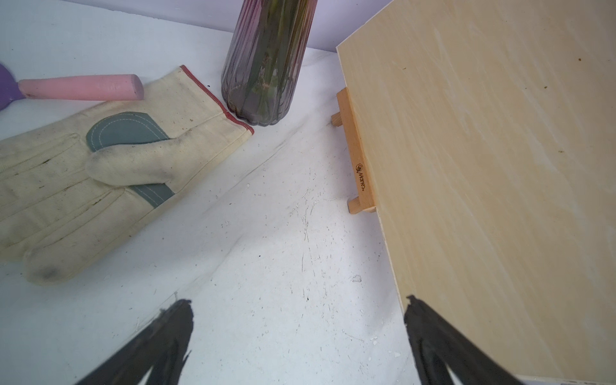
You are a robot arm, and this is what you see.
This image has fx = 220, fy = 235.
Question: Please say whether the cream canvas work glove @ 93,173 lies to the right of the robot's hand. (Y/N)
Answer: N

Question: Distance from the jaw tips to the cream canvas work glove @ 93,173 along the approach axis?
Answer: 129 mm

